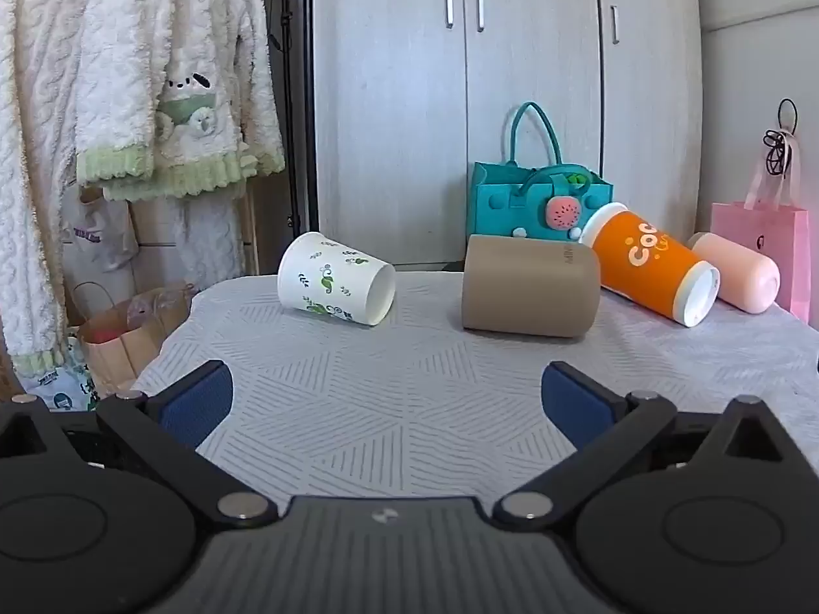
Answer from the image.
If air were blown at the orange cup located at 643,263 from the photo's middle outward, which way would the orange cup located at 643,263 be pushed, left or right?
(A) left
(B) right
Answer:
B
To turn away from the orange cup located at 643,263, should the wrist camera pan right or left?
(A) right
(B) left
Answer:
B
